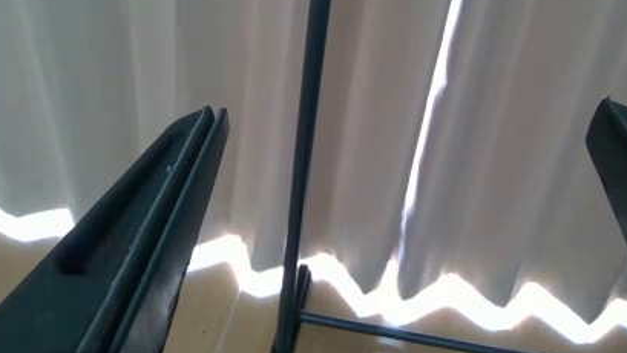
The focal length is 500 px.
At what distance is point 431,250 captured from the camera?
3.041 ft

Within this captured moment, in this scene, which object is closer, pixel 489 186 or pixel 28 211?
pixel 489 186

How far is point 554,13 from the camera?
0.647 metres

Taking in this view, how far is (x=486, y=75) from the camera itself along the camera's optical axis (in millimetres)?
711

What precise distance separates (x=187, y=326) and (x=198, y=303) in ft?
0.174

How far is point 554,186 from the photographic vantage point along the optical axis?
79.3cm

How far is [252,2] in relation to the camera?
739 millimetres

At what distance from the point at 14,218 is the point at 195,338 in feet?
1.602

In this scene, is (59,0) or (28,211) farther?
(28,211)

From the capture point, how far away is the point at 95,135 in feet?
3.089

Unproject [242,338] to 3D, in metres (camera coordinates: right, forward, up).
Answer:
(-0.123, 0.932, -0.285)

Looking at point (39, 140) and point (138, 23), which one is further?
point (39, 140)

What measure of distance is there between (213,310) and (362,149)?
1.365 feet

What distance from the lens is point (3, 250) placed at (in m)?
1.067

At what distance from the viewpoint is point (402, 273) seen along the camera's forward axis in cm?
96.0

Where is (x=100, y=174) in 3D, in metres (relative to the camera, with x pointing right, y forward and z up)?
(-0.398, 0.993, 0.007)

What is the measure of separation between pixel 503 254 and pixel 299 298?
1.263 ft

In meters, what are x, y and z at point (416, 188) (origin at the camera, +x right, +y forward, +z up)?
(0.174, 0.845, -0.018)

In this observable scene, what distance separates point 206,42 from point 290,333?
48.1 centimetres

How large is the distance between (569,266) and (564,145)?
0.942 ft

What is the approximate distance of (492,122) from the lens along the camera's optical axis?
76.4 cm
